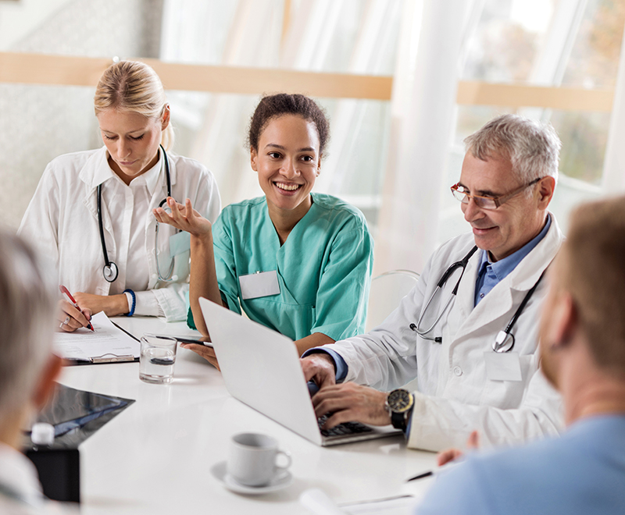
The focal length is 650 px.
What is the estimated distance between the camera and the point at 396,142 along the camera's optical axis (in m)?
3.62

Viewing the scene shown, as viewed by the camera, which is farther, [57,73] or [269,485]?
[57,73]

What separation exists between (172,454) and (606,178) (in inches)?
151

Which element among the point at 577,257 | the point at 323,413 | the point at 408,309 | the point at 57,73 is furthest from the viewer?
the point at 57,73

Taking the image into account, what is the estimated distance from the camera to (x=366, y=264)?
2.07 meters

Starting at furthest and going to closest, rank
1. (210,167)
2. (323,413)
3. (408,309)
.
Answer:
(210,167), (408,309), (323,413)

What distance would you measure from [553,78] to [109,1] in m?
3.26

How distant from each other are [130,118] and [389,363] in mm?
1187

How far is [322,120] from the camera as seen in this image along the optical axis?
2.17 meters

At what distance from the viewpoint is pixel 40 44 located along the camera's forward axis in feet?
12.8

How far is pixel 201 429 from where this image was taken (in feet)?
4.39

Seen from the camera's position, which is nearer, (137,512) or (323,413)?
(137,512)

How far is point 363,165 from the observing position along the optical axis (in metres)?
4.23

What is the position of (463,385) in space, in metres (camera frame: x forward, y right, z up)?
(1.55, 0.36, -0.31)

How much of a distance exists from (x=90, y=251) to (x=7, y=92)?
141 centimetres

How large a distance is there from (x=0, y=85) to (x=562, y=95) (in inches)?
128

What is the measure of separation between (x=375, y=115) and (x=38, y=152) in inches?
77.2

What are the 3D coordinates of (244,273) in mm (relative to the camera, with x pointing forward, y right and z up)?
(2238, -237, -56)

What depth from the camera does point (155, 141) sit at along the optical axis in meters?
2.30

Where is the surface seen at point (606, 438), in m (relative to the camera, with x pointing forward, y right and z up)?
(0.65, 0.30, -0.18)

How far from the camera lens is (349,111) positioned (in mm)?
4031

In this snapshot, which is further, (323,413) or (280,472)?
(323,413)

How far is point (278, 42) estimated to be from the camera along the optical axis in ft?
14.6
